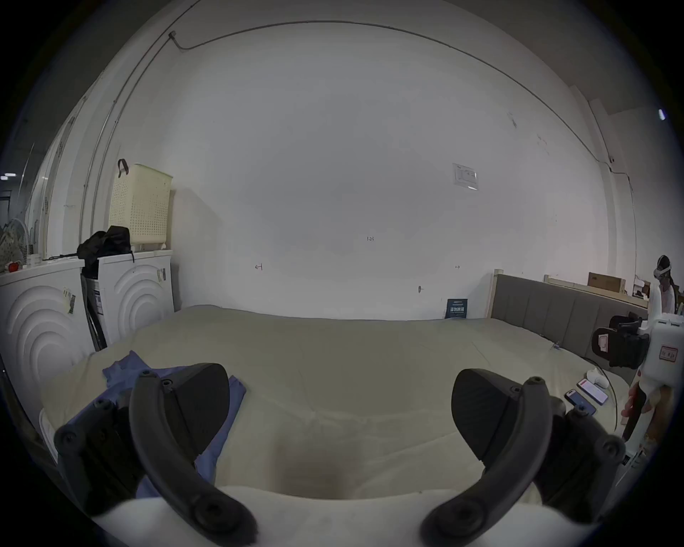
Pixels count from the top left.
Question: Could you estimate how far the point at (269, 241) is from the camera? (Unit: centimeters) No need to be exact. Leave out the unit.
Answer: 110

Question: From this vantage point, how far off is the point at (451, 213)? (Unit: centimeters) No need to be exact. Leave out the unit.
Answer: 115

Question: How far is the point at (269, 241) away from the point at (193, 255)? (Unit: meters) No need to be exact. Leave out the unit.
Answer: 0.55

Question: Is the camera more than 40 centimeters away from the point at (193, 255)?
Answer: Yes.

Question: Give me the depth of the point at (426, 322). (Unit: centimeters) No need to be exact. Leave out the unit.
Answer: 110

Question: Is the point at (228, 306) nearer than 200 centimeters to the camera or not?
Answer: Yes.

